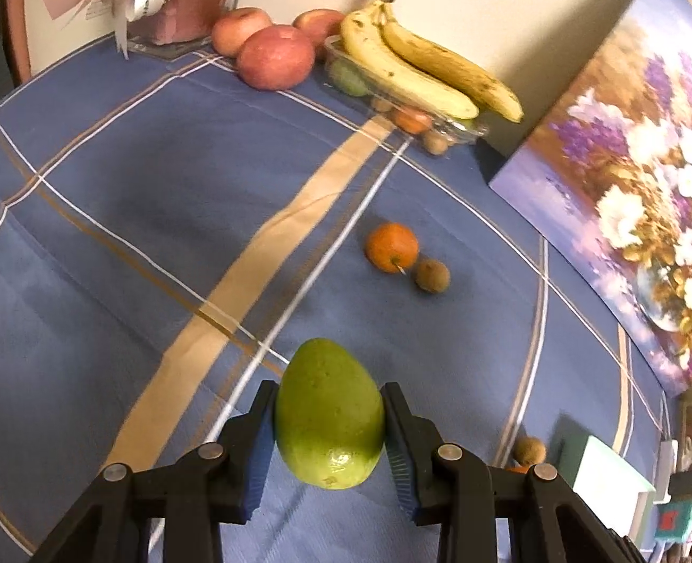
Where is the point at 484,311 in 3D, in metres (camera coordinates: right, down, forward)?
(0.114, 0.023, 0.250)

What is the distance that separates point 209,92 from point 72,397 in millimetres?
281

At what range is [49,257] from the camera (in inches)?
5.85

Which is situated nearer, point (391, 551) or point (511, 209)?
point (391, 551)

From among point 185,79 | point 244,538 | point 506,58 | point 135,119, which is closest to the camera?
point 244,538

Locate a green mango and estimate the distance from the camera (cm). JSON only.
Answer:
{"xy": [329, 413], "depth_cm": 8.7}

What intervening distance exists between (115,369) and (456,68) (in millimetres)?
382

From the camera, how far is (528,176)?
30.9 cm

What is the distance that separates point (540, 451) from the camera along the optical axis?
195 millimetres

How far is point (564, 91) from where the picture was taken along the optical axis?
9.26 inches

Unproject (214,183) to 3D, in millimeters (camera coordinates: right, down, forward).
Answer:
(-93, -72, 214)

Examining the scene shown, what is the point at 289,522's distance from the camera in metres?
0.142

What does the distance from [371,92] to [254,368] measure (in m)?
0.289

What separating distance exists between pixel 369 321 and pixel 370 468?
12.5 cm

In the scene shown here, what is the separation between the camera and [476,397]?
0.216 metres

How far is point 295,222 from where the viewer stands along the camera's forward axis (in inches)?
8.76

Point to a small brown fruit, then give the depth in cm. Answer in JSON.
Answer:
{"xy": [432, 275], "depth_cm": 22.8}

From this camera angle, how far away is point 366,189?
0.852 feet

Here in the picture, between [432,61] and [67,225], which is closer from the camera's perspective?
[67,225]
